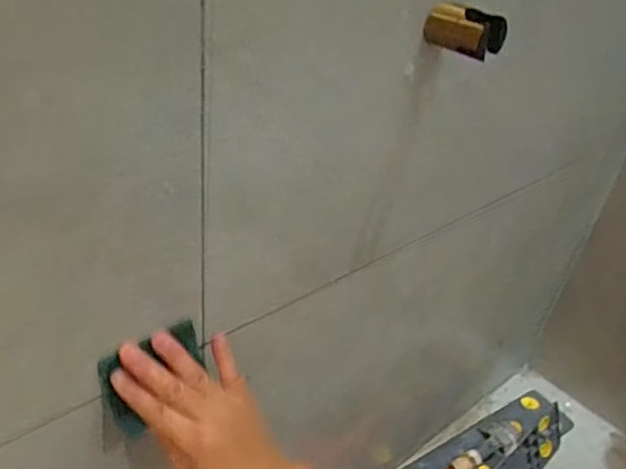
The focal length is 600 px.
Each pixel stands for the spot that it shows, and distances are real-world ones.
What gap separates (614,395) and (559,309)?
178 mm

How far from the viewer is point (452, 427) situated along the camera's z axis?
3.391 feet

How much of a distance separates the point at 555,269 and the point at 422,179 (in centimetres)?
56.3

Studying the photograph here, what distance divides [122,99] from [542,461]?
36.86 inches

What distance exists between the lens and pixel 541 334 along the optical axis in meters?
1.137

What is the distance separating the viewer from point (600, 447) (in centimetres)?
104.0

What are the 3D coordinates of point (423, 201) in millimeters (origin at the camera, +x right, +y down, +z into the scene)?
(107, -31, 595)

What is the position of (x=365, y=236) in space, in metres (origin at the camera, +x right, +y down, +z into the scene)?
(0.048, 0.002, 0.559)

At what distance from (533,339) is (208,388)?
857 mm

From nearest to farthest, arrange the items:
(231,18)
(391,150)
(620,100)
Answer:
(231,18) → (391,150) → (620,100)

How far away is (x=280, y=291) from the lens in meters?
0.512

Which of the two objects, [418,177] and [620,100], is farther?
[620,100]

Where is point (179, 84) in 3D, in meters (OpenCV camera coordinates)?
(-0.075, -0.084, 0.340)

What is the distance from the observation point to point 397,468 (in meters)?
0.972

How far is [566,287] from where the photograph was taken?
108.8cm

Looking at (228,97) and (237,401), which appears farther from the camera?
(237,401)

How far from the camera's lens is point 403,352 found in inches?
30.47

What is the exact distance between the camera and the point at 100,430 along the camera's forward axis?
1.436ft

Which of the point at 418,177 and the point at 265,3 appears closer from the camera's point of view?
the point at 265,3

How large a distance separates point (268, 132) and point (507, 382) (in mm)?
941

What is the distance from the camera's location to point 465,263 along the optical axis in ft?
2.485

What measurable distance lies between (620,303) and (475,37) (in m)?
0.772

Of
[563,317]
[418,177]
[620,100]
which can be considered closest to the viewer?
[418,177]
